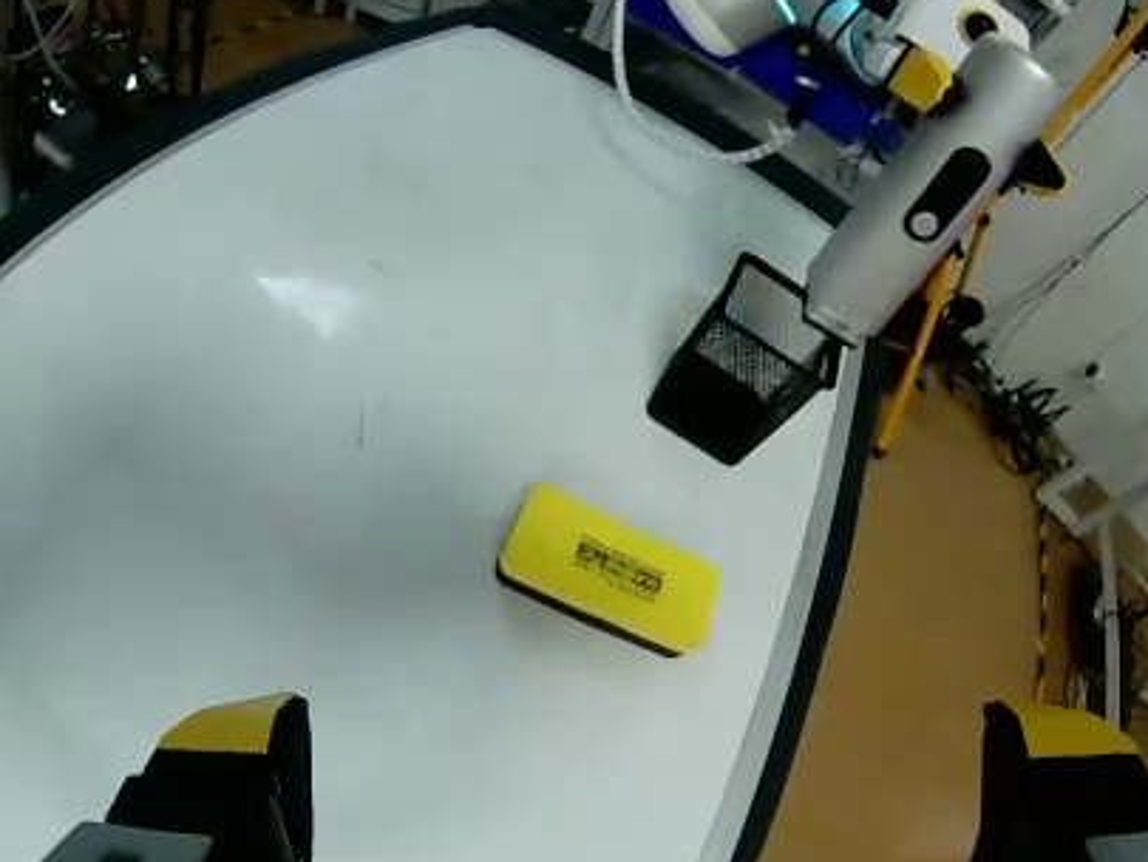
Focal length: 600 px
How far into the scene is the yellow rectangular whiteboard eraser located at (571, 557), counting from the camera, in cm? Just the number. 27.9
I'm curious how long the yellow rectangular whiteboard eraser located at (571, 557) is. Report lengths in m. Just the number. 0.107
